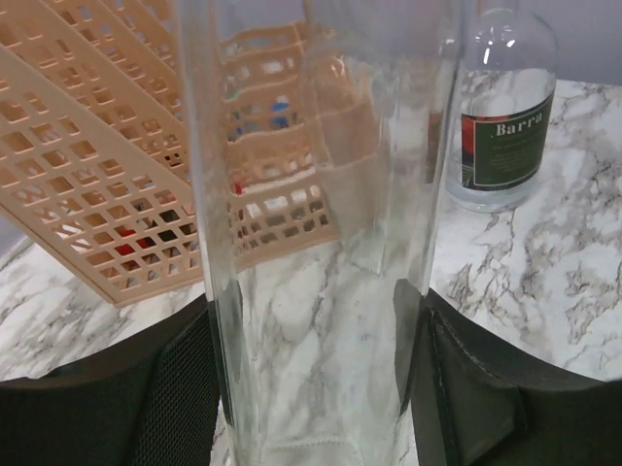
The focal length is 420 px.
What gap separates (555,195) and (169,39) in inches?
17.62

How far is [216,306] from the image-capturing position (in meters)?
0.118

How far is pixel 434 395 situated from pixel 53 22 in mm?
368

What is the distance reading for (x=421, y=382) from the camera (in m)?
0.103

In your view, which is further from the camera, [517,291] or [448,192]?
[448,192]

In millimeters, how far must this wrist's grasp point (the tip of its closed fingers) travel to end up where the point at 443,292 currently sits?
231

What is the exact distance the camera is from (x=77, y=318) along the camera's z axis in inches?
17.57

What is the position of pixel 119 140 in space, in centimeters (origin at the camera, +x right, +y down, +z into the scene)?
(-13.7, -6.6, 31.0)

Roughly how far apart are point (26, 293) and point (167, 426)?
507mm

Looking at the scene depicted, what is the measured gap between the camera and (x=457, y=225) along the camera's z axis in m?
0.391

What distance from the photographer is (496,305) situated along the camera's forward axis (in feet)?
1.084

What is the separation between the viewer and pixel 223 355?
0.118 metres

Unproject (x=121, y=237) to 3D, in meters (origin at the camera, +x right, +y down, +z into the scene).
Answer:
(-0.164, 0.004, 0.379)

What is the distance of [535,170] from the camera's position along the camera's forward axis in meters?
0.359

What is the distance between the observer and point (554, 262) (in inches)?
13.34

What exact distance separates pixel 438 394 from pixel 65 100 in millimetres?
296

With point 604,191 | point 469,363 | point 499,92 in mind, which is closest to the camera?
point 469,363

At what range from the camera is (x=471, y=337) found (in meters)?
0.090

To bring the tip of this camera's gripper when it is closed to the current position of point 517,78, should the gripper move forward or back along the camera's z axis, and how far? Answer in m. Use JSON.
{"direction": "forward", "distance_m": 0.146}

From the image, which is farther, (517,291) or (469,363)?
(517,291)

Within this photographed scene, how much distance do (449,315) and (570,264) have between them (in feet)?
0.955

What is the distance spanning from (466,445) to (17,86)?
1.043 feet

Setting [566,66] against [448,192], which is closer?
[448,192]

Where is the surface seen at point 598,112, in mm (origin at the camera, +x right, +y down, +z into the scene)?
(312, -132, 435)

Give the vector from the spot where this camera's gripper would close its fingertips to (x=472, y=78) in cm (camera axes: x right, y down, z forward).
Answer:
(11.7, -13.5, 15.5)

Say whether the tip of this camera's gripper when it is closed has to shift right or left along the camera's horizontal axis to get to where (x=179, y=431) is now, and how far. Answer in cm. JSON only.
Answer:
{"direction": "left", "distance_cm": 3.0}

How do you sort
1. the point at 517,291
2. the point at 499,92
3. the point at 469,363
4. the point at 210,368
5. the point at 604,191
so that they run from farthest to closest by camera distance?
the point at 604,191
the point at 517,291
the point at 499,92
the point at 210,368
the point at 469,363
